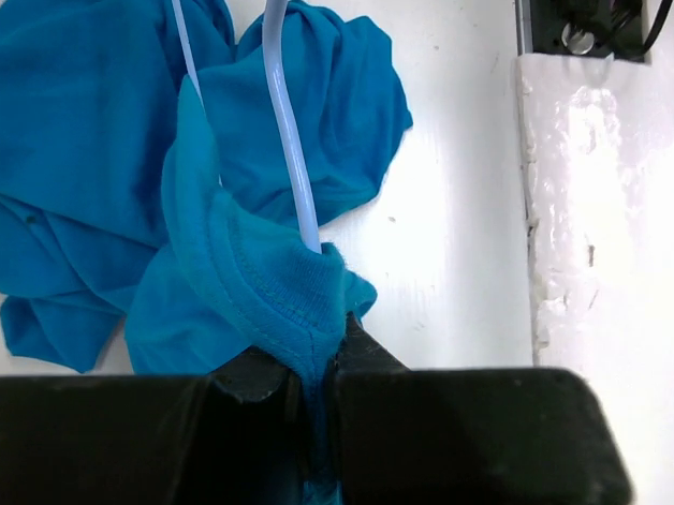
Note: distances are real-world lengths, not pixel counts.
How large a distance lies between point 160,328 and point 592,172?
0.358 meters

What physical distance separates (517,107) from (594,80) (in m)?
0.077

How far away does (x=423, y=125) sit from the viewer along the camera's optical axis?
0.339 metres

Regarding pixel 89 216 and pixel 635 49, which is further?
pixel 635 49

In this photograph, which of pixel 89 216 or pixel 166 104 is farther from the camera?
pixel 166 104

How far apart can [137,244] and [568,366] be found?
0.335 metres

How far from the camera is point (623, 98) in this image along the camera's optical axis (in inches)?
14.47

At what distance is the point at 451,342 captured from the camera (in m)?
0.328

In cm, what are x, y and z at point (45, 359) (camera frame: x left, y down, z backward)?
(19.2, 7.1, -27.4)

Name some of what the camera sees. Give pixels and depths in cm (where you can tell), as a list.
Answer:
- t-shirt (90, 134): 25.4 cm
- hanger (290, 144)

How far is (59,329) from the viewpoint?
258 mm

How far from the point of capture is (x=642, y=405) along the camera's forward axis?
34.7cm

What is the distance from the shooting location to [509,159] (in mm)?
348

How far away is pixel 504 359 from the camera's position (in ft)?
1.096

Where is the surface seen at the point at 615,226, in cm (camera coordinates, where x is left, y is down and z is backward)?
(-23.9, -2.2, -35.6)

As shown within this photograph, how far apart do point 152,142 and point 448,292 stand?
0.236m

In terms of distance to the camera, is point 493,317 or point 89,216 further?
point 493,317

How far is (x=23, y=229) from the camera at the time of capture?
24.8 centimetres
